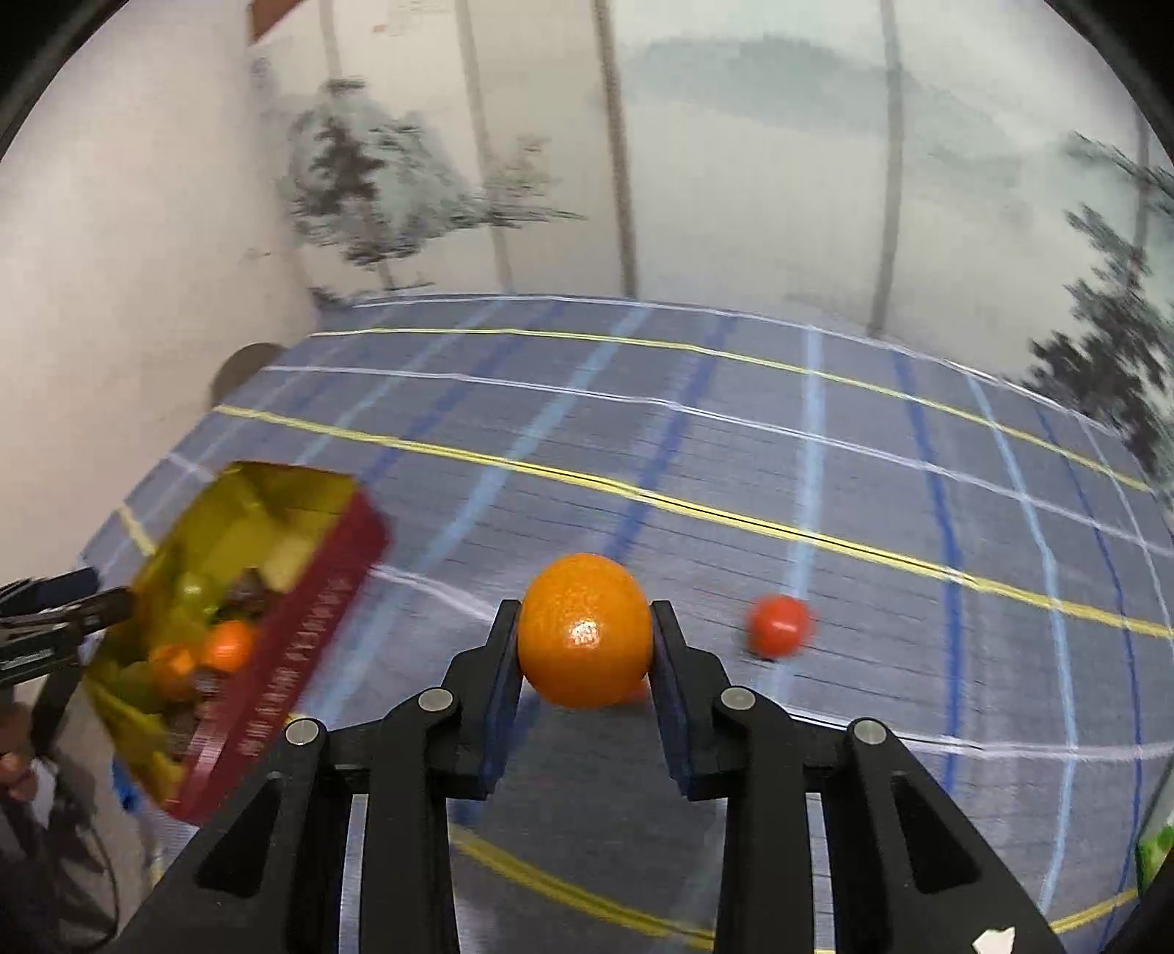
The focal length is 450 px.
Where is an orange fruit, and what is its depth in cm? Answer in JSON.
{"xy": [585, 621], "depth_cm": 9.6}
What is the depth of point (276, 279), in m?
1.366
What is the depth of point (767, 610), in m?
0.187
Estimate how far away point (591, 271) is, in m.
0.895
